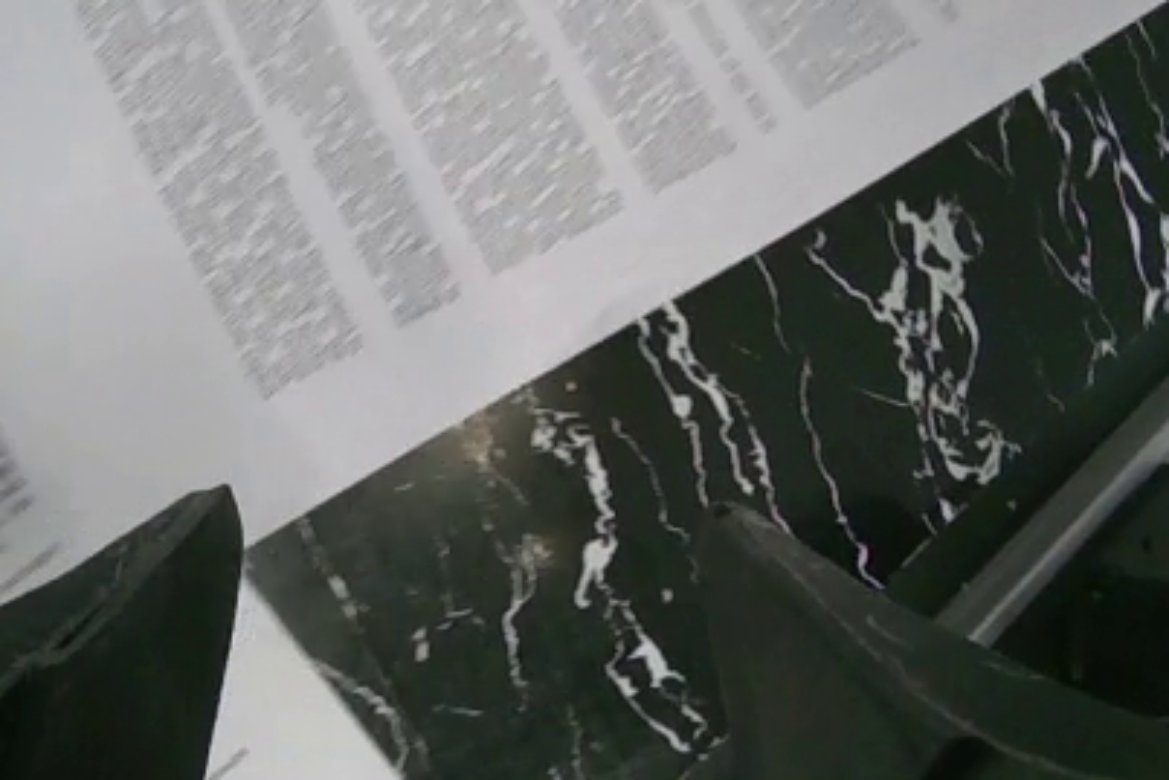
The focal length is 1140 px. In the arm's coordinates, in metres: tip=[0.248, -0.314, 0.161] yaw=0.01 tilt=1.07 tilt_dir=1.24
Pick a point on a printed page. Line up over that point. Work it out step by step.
Printed page: pixel (303, 50)
Where the gripper would land: (165, 513)
Gap right in the image ≈ 0.022 m
Gap up in the image ≈ 0.113 m
Image right, in the arm's axes = (cos(yaw), sin(yaw)) = (cos(0.01), sin(0.01)) = (1.000, 0.010)
Image up, in the arm's axes = (-sin(yaw), cos(yaw)) = (-0.010, 1.000)
Move = gap right · image right + gap up · image up = 0.022 · (1.000, 0.010) + 0.113 · (-0.010, 1.000) = (0.021, 0.113) m
Target = tip + move = (0.248, -0.314) + (0.021, 0.113) = (0.269, -0.201) m
Length of the move = √(0.021² + 0.113²) = 0.115 m
Lined up before the move (within 0.02 m)? 0.115 ≥ 0.02, so no
